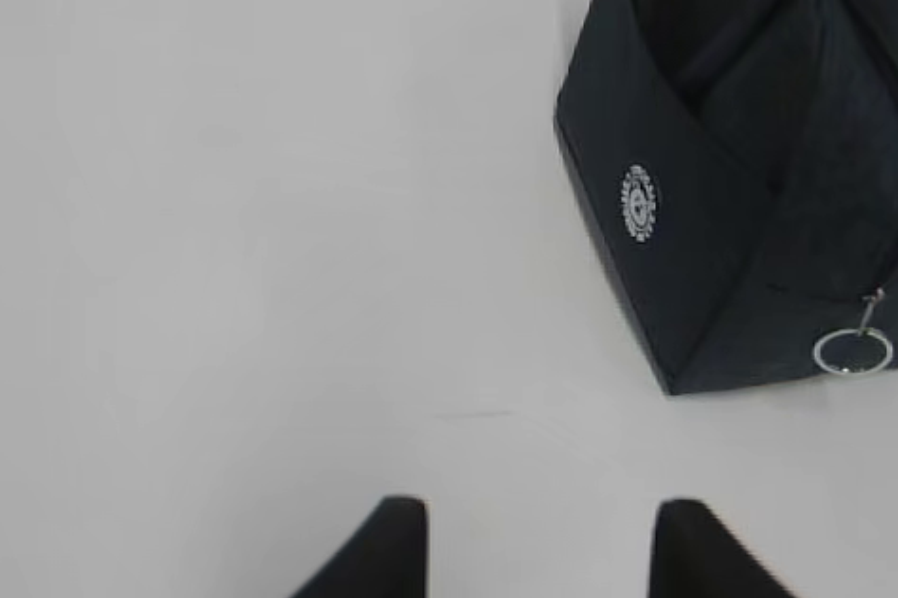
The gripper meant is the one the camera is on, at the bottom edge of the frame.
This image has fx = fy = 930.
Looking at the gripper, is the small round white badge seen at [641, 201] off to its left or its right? It's right for the small round white badge seen at [641, 201].
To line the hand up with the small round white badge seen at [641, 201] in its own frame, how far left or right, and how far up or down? To line the gripper up with the small round white badge seen at [641, 201] in its own frame, it should move 4.4 centimetres to the right and 2.4 centimetres down.
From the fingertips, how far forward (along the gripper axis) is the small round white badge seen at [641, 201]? The small round white badge seen at [641, 201]: 26.8 centimetres.
